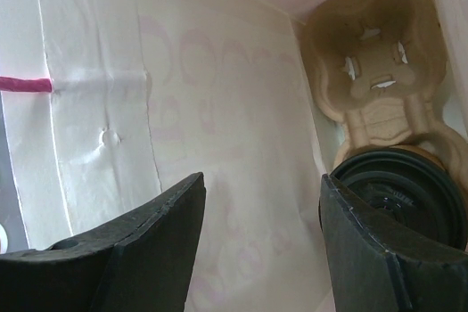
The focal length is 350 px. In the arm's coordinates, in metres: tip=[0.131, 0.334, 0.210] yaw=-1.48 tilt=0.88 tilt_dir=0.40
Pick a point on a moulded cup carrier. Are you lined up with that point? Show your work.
Moulded cup carrier: at (378, 45)
Where the gripper would land if lowered vertically: (333, 153)
Gap right in the picture ≈ 0.035 m
Gap up in the picture ≈ 0.093 m
Picture right, in the arm's axes = (cos(yaw), sin(yaw)) = (cos(-1.48), sin(-1.48)) = (0.091, -0.996)
Picture up, in the arm's axes = (-sin(yaw), cos(yaw)) = (0.996, 0.091)
Move = gap right × picture right + gap up × picture up = 0.035 × (0.091, -0.996) + 0.093 × (0.996, 0.091) = (0.096, -0.026) m
New position = tip + move = (0.131, 0.334) + (0.096, -0.026) = (0.227, 0.308) m
Length of the move = √(0.096² + (-0.026)²) = 0.099 m
Lined up (within 0.02 m)? 0.099 ≥ 0.02, so no
